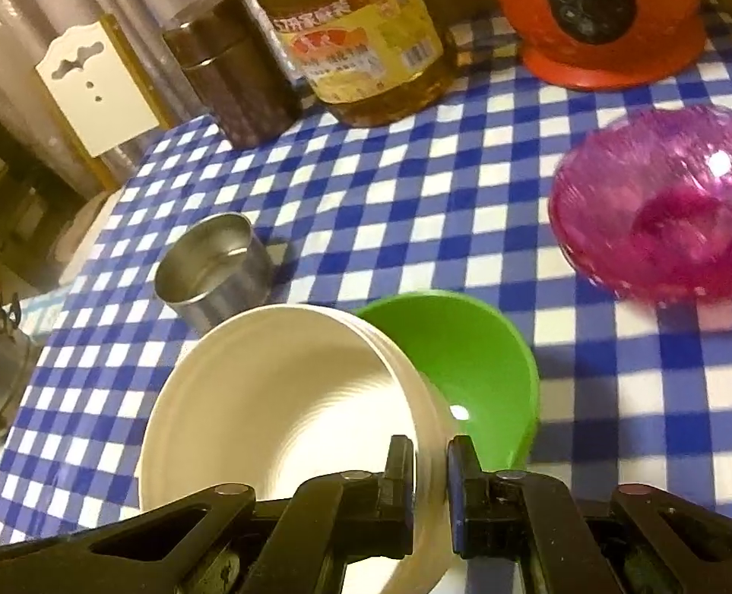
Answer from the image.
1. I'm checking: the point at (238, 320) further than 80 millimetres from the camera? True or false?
True
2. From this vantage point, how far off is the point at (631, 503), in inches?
Roughly 3 inches
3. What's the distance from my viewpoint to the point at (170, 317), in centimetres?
Roughly 56 centimetres
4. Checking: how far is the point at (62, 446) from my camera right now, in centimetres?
Roughly 52 centimetres
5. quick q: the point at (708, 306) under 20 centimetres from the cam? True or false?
False
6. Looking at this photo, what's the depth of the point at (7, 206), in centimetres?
Roughly 212 centimetres
